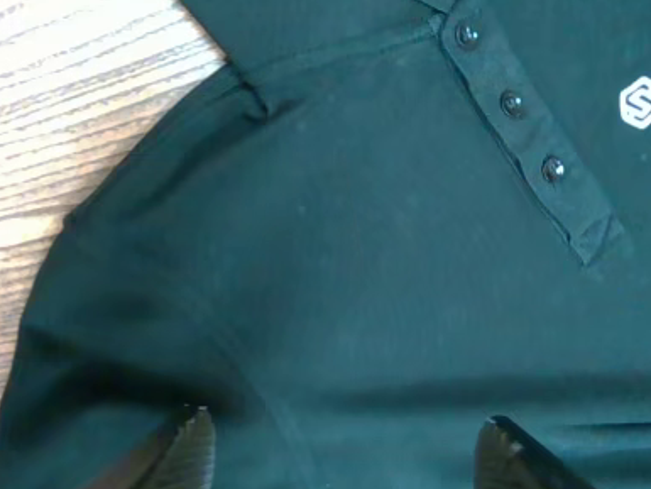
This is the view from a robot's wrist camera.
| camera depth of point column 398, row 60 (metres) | 0.246 |
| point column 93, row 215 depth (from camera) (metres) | 0.245 |
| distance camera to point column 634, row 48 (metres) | 0.257 |
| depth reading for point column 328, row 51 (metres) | 0.241 |
